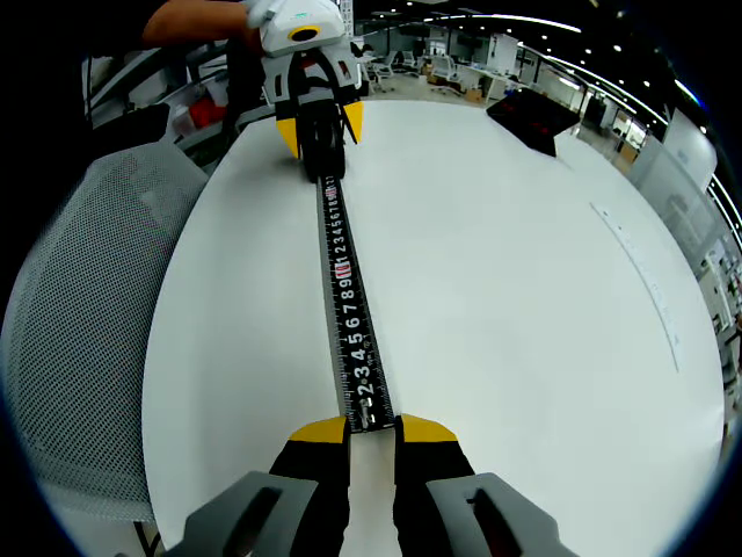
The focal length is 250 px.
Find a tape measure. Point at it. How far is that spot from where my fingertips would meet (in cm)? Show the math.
Where the fingertips would meet: pixel (380, 407), depth: about 12.5 cm
Tape measure: pixel (356, 360), depth: about 13.3 cm
Forward = object depth - fingertip depth = 13.3 - 12.5 = 0.8 cm
Right of the fingertips: about -1.3 cm
Down from the fingertips: about -2.6 cm
Total distance = sqrt(forward^2 + right^2 + down^2) = sqrt(0.8^2 + (-1.3)^2 + (-2.6)^2) = 3.0 cm
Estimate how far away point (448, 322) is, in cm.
15.9
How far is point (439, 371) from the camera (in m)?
0.14
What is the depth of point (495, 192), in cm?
23.6
